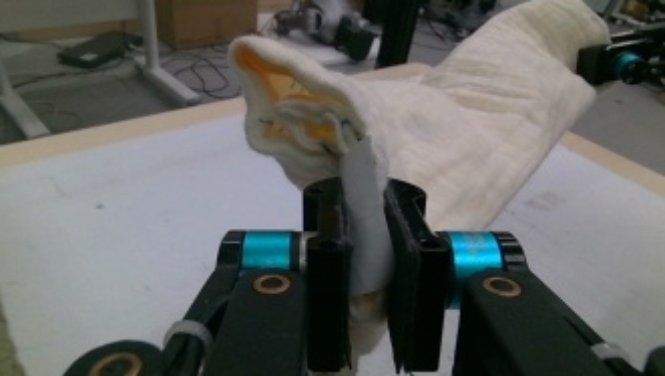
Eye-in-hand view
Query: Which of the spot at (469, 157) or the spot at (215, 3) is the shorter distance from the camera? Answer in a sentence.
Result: Comparing how far the spot at (469, 157) and the spot at (215, 3) are from the camera, the nearer is the spot at (469, 157).
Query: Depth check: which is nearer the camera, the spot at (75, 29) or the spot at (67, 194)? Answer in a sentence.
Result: Of the spot at (75, 29) and the spot at (67, 194), the camera is closer to the spot at (67, 194).
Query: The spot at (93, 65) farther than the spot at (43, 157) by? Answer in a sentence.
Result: The range offset of the spot at (93, 65) beyond the spot at (43, 157) is 64.4 inches.
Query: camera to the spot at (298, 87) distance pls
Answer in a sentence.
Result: The z-distance from the camera to the spot at (298, 87) is 4.7 inches.
